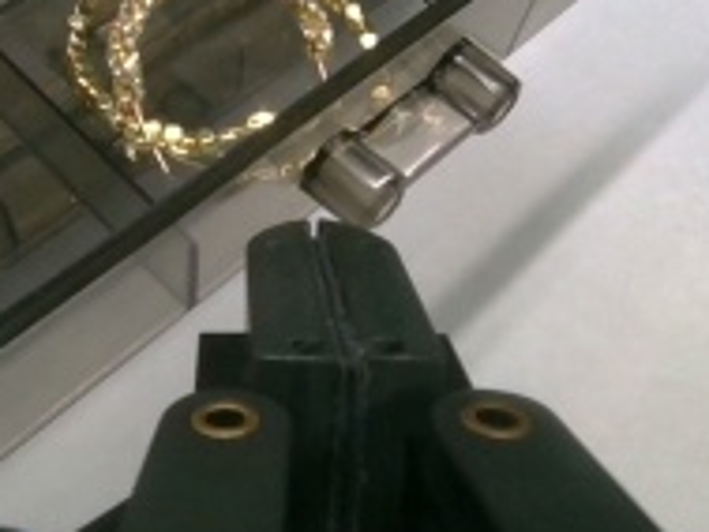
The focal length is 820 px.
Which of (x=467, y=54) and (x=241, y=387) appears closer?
(x=241, y=387)

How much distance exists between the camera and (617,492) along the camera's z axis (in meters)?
0.067

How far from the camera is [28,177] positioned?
169mm

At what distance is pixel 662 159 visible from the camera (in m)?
0.230

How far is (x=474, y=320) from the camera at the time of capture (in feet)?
0.644

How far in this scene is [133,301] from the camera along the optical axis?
90mm

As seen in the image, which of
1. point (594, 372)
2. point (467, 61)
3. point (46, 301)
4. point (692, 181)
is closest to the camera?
point (46, 301)

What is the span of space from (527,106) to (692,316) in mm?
69

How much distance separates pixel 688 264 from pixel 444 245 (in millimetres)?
60

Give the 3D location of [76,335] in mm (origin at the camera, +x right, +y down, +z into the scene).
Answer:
(-30, 8, 85)

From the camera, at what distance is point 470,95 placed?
116 mm

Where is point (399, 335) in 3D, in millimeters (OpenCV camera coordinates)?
(4, 7, 84)

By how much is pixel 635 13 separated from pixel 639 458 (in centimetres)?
14.0

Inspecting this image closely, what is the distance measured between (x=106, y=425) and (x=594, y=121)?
0.502 feet

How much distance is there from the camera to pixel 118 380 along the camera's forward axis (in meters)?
0.174

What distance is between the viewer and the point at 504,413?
7.7cm

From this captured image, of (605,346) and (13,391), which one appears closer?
(13,391)
